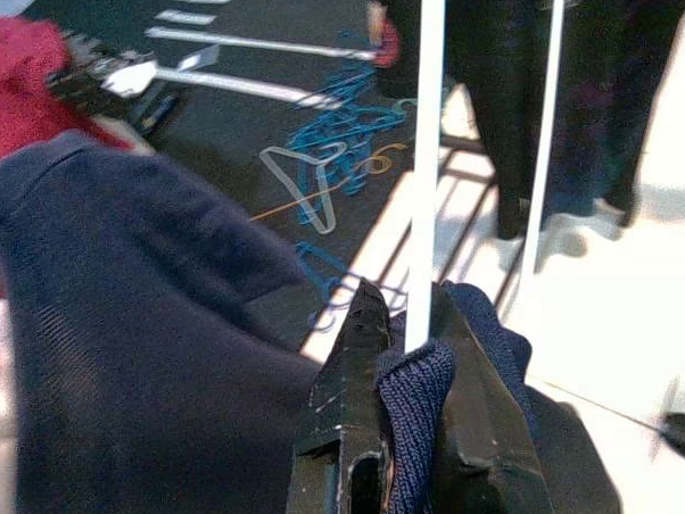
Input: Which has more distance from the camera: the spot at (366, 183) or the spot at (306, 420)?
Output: the spot at (366, 183)
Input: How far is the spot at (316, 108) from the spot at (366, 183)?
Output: approx. 315 millimeters
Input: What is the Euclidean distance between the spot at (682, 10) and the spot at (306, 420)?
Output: approx. 691 millimeters
